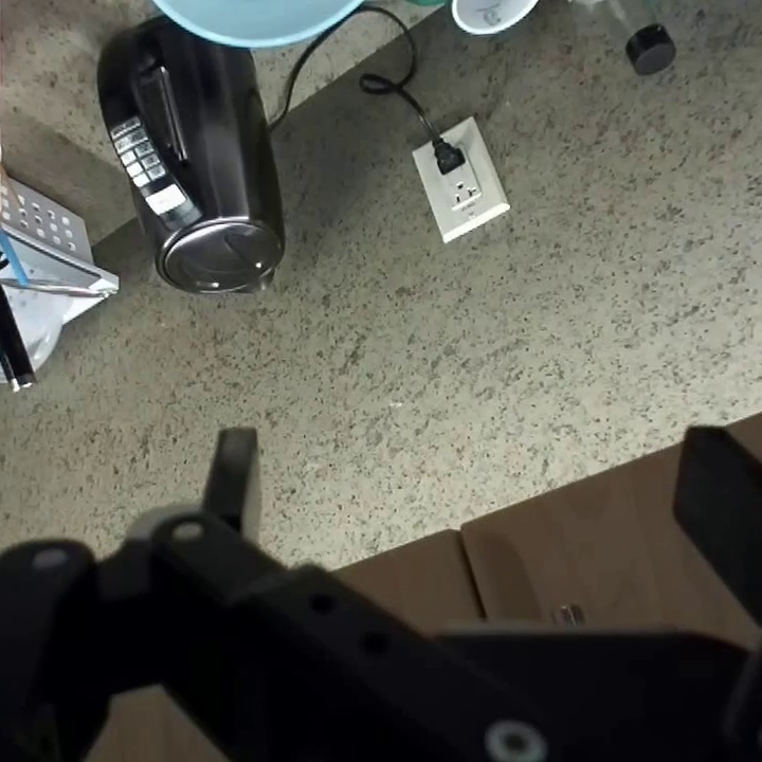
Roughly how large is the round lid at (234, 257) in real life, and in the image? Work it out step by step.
Physical size ≈ 11.1 cm
Endpoints: (161, 257), (282, 257)
Apparent size = 282 − 161 = 121 px
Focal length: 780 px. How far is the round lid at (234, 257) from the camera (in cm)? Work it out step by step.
Distance = focal length × physical size / apparent size = 780 × 11.1 / 121 = 71.6 cm
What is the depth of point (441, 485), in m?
0.69
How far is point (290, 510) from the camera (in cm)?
76.9
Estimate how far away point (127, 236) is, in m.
1.00
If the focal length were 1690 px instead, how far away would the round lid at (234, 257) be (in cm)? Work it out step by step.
Distance = focal length × physical size / apparent size = 1690 × 11.1 / 121 = 155.0 cm
